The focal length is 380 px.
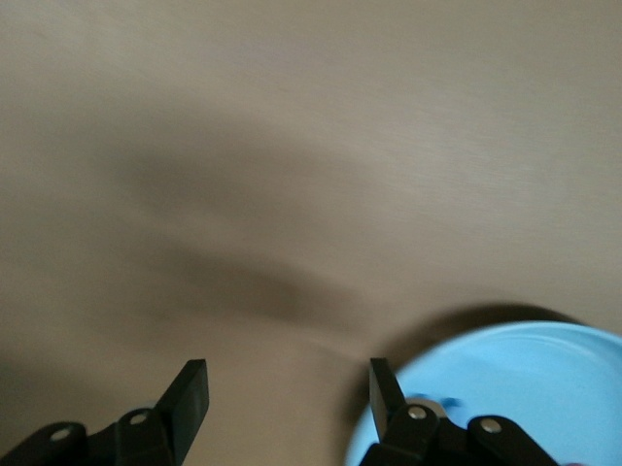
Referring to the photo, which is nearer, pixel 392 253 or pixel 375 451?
pixel 375 451

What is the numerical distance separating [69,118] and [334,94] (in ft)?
0.466

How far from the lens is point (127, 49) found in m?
0.192

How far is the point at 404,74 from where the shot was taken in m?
0.191

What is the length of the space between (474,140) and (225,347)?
0.595 ft

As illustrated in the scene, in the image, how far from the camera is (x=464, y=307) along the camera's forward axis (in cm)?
21.4

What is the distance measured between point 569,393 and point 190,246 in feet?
0.777

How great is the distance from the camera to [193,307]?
21.9cm

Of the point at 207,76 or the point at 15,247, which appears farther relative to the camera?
the point at 15,247

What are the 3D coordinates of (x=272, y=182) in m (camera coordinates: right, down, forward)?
(-0.022, -0.028, 0.203)

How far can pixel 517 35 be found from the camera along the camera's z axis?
0.185 meters

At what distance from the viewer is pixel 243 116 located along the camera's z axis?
197mm

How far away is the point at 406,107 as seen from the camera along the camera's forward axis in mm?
194

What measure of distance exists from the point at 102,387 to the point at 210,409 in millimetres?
68

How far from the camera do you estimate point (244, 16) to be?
7.37 inches

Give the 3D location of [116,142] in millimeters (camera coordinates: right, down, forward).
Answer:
(-106, -50, 201)

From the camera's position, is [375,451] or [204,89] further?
[204,89]
